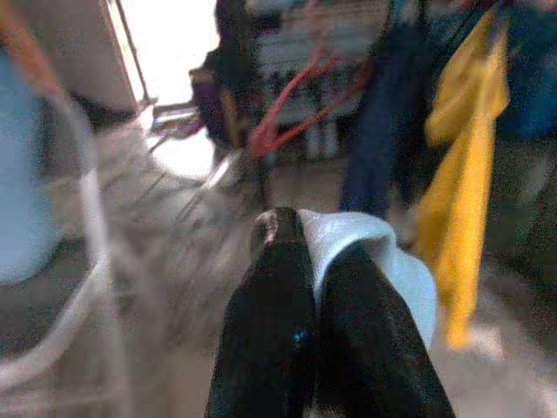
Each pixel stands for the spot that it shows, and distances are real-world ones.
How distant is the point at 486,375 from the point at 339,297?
0.934 m

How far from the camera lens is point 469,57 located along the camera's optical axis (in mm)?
557

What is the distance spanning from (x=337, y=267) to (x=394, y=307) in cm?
1.2

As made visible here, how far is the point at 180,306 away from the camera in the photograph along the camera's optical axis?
1.001 metres

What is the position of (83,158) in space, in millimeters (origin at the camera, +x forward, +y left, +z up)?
(643, 367, 91)

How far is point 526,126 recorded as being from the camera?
880 mm

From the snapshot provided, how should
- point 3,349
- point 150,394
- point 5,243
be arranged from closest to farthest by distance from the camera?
point 3,349 < point 5,243 < point 150,394

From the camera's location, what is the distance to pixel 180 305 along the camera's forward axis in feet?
3.293

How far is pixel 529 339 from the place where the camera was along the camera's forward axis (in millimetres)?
856

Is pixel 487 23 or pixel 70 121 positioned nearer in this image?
pixel 487 23

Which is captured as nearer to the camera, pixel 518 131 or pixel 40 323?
pixel 40 323

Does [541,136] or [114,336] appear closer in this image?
[114,336]

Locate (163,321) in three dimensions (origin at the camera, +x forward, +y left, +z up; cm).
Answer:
(96.2, 32.8, -30.9)

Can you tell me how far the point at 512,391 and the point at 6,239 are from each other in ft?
3.423

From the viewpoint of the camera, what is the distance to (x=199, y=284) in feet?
3.497

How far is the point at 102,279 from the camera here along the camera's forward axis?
0.651 m

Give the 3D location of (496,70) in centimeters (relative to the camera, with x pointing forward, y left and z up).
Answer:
(51.5, -31.2, 20.2)

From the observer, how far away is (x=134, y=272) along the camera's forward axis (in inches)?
31.13

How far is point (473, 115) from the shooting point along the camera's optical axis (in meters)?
0.534

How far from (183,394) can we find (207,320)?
0.651 feet

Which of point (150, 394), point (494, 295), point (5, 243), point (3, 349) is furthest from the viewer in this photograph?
point (494, 295)

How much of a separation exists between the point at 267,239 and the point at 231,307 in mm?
17

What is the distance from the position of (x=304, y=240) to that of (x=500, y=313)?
3.431 feet
